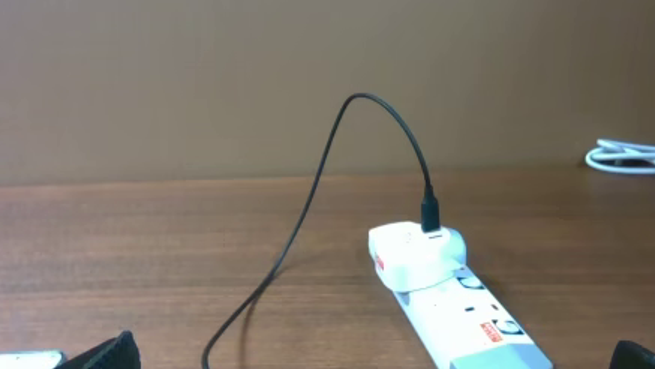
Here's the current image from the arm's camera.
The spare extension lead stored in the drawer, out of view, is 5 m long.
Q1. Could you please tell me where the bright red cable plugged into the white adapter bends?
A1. The cable plugged into the white adapter is actually black rather than red, and it arches over above the table.

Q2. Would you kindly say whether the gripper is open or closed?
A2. The gripper appears to be open, as its dark fingertips are far apart at the lower left and lower right edges.

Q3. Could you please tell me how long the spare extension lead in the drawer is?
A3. The spare extension lead in the drawer is 5 m long.

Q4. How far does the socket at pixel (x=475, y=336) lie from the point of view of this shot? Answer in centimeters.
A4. 31.5 cm

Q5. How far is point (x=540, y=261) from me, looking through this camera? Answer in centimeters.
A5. 42.8 cm

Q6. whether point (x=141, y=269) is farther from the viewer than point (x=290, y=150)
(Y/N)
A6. N

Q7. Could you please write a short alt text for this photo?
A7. A thin cord rises in an arc from a white adapter on a power strip, which rests on a brown wood-grain surface.

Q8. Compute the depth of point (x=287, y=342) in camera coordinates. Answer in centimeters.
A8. 36.5 cm

